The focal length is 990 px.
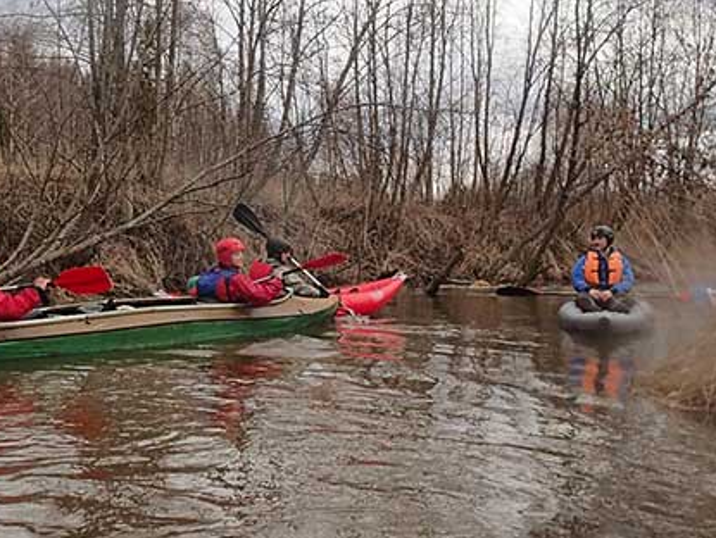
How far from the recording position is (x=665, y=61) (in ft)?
97.2

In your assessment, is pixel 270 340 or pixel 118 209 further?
pixel 118 209

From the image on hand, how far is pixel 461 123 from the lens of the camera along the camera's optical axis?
87.9ft

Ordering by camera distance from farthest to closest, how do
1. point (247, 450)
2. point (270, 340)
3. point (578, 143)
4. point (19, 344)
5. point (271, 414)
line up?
point (578, 143) → point (270, 340) → point (19, 344) → point (271, 414) → point (247, 450)

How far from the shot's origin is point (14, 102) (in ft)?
48.1

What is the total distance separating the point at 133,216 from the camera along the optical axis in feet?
46.9

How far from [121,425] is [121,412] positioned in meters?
0.43

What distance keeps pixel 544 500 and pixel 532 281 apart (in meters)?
16.9

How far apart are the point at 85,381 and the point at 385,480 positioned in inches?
146

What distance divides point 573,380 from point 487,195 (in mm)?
16579

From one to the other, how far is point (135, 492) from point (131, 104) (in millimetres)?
9678

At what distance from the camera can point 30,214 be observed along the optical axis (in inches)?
567

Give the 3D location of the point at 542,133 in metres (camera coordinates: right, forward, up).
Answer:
(4.74, 25.62, 3.51)

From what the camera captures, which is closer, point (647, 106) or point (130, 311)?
point (130, 311)

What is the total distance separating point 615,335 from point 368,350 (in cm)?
310

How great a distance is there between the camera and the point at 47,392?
7947mm

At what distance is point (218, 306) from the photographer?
1106 cm

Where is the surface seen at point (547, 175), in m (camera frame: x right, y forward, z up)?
(5.03, 26.47, 2.51)

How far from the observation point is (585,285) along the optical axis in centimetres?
1362

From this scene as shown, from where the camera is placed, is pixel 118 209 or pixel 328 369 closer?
pixel 328 369

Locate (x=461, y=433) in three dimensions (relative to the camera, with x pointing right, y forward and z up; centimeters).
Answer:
(73, 710, -116)

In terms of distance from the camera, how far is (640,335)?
1242 cm

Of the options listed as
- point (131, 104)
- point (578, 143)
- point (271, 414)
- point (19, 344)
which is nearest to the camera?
point (271, 414)
